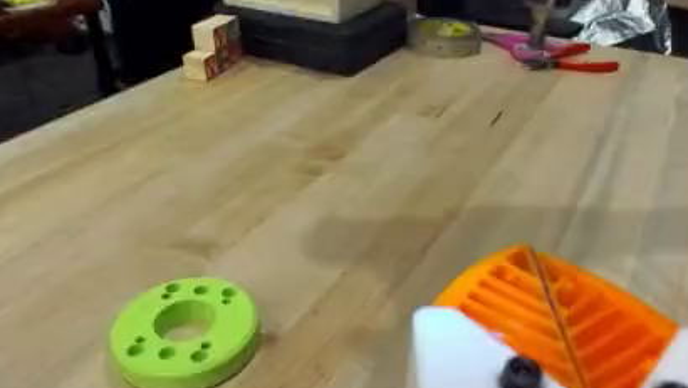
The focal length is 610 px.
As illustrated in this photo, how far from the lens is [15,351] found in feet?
1.287

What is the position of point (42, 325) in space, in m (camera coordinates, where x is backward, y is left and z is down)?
(-0.413, 0.198, 0.087)

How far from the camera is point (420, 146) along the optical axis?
62.9 centimetres

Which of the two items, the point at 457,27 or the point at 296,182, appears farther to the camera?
the point at 457,27

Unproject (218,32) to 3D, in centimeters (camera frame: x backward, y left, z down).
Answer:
(-80.0, 15.7, -20.4)

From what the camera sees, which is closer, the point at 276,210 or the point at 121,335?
the point at 121,335

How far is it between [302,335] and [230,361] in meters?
0.054

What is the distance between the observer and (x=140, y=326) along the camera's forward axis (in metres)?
0.381

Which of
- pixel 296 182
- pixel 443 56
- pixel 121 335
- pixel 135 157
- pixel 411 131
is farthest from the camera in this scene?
pixel 443 56

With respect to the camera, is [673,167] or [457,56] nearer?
[673,167]

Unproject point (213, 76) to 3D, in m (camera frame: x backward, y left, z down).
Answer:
(-0.799, 0.164, -0.149)

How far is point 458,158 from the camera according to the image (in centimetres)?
60.6

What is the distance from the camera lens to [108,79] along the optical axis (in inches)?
97.99

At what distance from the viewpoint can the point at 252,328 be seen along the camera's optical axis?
0.379 meters

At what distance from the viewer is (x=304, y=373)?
14.51 inches

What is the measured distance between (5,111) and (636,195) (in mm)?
2821

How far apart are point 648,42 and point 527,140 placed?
42.20 inches

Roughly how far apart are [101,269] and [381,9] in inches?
21.67

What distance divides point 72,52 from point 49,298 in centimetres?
329.2

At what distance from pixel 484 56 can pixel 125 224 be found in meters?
0.567

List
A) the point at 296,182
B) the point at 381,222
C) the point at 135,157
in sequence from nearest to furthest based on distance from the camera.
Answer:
the point at 381,222, the point at 296,182, the point at 135,157

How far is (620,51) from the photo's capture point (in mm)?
891

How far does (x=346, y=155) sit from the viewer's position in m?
0.612
